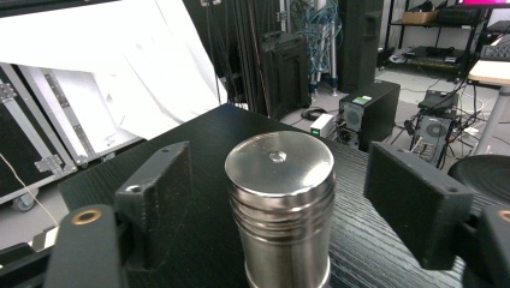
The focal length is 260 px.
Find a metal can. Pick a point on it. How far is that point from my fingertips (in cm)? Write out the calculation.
Where the fingertips would meet: pixel (275, 158), depth ≈ 11.2 cm
Metal can: pixel (279, 208), depth ≈ 8.7 cm
Forward = object depth - fingertip depth = 8.7 - 11.2 = -2.5 cm
Right of the fingertips ≈ -0.1 cm
Down from the fingertips ≈ 1.5 cm
Straight-line distance = sqrt(forward^2 + right^2 + down^2) = sqrt((-2.5)^2 + (-0.1)^2 + 1.5^2) = 2.9 cm
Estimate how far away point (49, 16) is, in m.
1.281
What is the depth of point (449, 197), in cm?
6.4
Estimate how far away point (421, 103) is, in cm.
135.0
